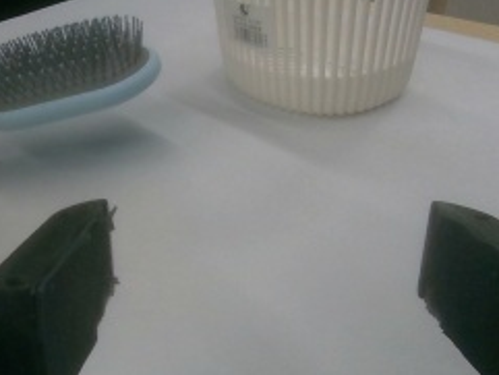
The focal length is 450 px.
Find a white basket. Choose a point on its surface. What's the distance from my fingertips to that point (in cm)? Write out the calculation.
Where the fingertips would meet: pixel (260, 223), depth ≈ 11.2 cm
White basket: pixel (321, 7), depth ≈ 26.4 cm
Forward = object depth − fingertip depth = 26.4 − 11.2 = 15.2 cm
Right of the fingertips ≈ 4.8 cm
Down from the fingertips ≈ -11.8 cm
Total distance = √(forward² + right² + down²) = √(15.2² + 4.8² + (-11.8)²) = 19.8 cm
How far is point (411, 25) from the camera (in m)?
0.28
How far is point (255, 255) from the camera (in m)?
0.22
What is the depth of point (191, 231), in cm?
23.7
